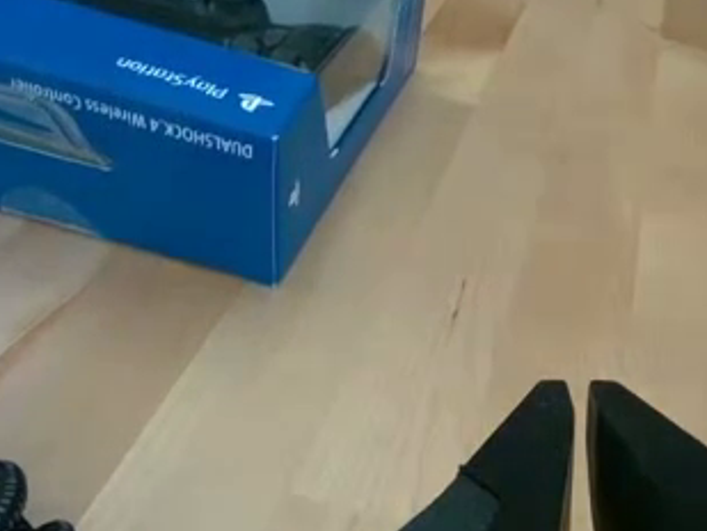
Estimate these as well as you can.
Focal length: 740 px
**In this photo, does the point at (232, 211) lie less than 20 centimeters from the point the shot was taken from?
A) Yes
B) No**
B

